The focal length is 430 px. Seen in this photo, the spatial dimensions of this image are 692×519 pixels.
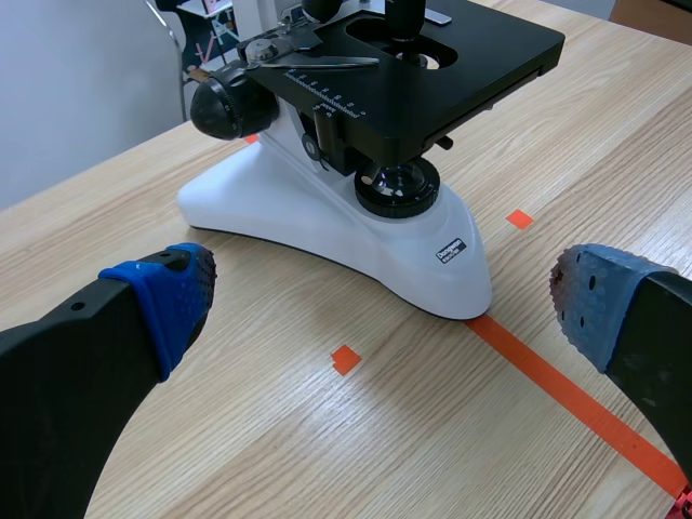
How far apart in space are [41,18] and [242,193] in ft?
3.609

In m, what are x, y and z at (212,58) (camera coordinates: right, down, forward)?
(-0.395, -0.600, 1.215)

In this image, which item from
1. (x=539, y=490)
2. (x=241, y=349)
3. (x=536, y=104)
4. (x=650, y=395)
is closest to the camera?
(x=650, y=395)

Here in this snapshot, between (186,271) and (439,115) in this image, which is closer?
(186,271)

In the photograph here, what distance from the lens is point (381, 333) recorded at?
339 mm

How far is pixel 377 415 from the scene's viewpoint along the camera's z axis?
0.299 metres

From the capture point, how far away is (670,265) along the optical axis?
35.9 cm

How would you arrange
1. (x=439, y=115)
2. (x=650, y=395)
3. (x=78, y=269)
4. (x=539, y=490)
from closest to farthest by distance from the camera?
(x=650, y=395) → (x=439, y=115) → (x=539, y=490) → (x=78, y=269)

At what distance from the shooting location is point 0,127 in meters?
1.078

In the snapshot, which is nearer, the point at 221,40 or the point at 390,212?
the point at 390,212

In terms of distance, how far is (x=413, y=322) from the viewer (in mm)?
342

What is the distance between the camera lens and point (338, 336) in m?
0.339

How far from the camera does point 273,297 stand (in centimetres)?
36.6

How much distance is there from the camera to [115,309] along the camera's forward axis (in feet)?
0.261

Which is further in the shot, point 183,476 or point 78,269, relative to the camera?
point 78,269

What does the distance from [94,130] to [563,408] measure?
4.626ft

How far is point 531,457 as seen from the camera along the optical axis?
27.7 centimetres

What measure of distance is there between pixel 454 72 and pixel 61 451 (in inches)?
8.94

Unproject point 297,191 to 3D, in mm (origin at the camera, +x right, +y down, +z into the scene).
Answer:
(-43, -63, 356)

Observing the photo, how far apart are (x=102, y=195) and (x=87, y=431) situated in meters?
0.469

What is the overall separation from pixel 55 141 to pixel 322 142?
4.229 feet

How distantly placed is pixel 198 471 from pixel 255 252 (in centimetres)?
19.1

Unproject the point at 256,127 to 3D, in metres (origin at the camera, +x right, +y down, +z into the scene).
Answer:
(-0.072, -0.109, 0.328)
